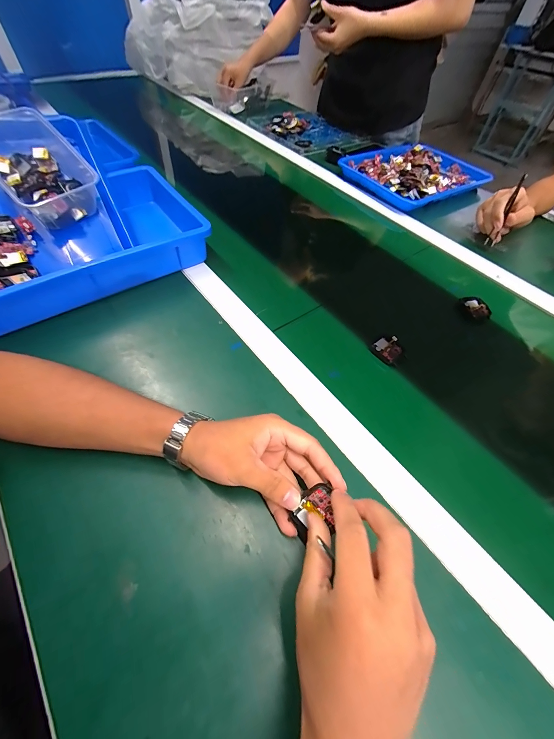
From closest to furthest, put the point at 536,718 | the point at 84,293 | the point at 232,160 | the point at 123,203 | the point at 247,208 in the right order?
the point at 536,718 < the point at 84,293 < the point at 123,203 < the point at 232,160 < the point at 247,208

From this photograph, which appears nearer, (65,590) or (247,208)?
(65,590)

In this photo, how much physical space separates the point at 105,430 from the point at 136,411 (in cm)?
3.4

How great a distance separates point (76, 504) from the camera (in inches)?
10.85

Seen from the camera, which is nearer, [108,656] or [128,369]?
[108,656]

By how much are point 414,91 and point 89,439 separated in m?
1.072

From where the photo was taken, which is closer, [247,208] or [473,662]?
[473,662]

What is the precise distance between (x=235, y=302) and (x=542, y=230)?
728 mm

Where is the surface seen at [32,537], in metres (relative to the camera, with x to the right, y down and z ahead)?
(-0.221, 0.152, 0.261)

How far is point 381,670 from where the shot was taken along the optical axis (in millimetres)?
145

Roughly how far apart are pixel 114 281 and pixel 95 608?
0.369 m

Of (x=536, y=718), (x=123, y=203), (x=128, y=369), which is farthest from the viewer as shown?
(x=123, y=203)

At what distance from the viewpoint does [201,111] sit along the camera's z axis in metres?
0.944

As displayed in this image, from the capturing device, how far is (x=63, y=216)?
0.431 meters

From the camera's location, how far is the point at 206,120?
975 mm

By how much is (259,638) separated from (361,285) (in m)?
1.296

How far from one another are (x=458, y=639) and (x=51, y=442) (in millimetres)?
403

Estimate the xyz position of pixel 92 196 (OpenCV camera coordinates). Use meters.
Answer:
(-0.286, -0.269, 0.446)

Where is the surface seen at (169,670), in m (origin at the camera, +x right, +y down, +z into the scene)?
(-0.081, 0.228, 0.217)

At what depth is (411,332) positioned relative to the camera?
4.283 feet

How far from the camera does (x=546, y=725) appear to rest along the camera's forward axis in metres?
0.212

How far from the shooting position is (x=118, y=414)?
0.264 meters

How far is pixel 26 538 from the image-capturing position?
0.261 metres
